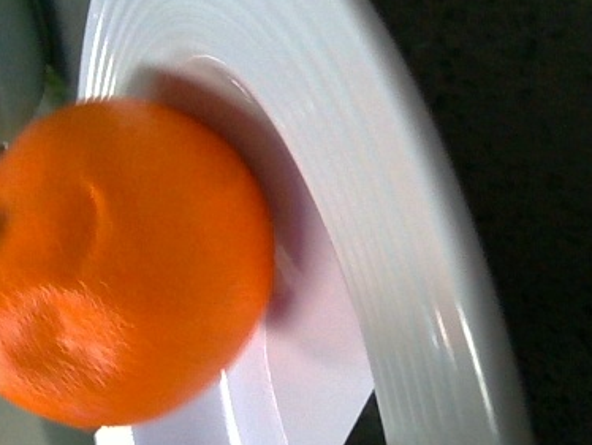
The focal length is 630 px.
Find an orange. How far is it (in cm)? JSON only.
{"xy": [111, 274], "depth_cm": 11.8}
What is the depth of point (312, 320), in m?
0.149
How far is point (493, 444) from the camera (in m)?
0.059
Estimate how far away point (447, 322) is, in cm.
6.2
